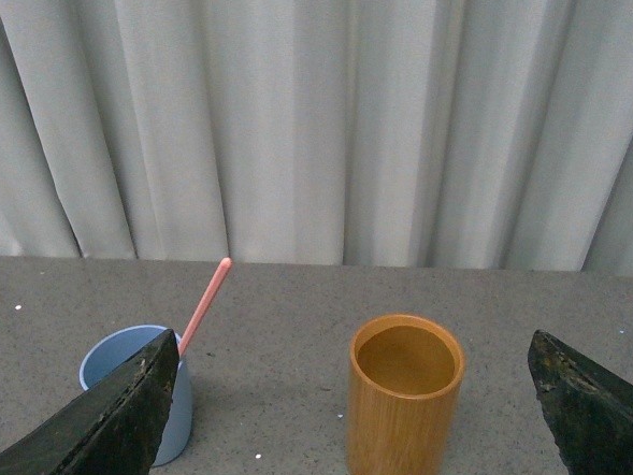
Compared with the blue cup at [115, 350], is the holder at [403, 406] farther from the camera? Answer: no
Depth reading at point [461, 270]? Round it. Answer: 63 cm
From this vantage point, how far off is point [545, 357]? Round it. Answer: 9 cm
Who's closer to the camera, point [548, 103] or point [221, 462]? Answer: point [221, 462]
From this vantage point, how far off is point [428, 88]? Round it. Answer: 51 cm
